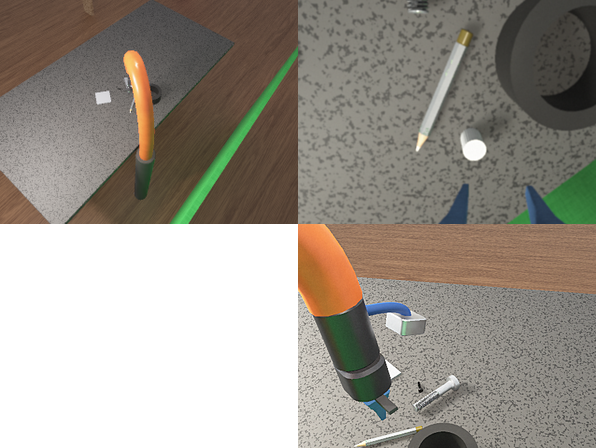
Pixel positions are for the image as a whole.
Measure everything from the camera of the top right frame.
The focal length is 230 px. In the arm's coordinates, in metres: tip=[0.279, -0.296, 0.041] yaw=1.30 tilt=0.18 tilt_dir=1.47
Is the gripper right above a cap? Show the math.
Cap: pixel (472, 144)
Going straight down, the gripper lands at: (469, 113)
Gap right in the image ≈ 0.000 m
Gap up in the image ≈ -0.020 m
Image right, in the arm's axes = (cos(yaw), sin(yaw)) = (cos(1.30), sin(1.30)) = (0.267, 0.964)
Image up, in the arm's axes = (-sin(yaw), cos(yaw)) = (-0.964, 0.267)
Move = gap right * image right + gap up * image up = 0.000 * (0.267, 0.964) + (-0.020) * (-0.964, 0.267) = (0.019, -0.005) m
New position = tip + move = (0.279, -0.296) + (0.019, -0.005) = (0.298, -0.301) m
Length of the move = sqrt(0.019^2 + (-0.005)^2) = 0.01965 m
Lined up (within 0.02 m)? 0.01965 < 0.02, so yes
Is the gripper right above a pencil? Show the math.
Pencil: pixel (445, 85)
Going straight down, the gripper lands at: (469, 113)
Gap right in the image ≈ -0.023 m
Gap up in the image ≈ 0.030 m
Image right, in the arm's axes = (cos(yaw), sin(yaw)) = (cos(1.30), sin(1.30)) = (0.267, 0.964)
Image up, in the arm's axes = (-sin(yaw), cos(yaw)) = (-0.964, 0.267)
Move = gap right * image right + gap up * image up = -0.023 * (0.267, 0.964) + 0.030 * (-0.964, 0.267) = (-0.035, -0.014) m
New position = tip + move = (0.279, -0.296) + (-0.035, -0.014) = (0.244, -0.310) m
Length of the move = sqrt((-0.035)^2 + (-0.014)^2) = 0.038 m
Lined up (within 0.02 m)? 0.038 >= 0.02, so no
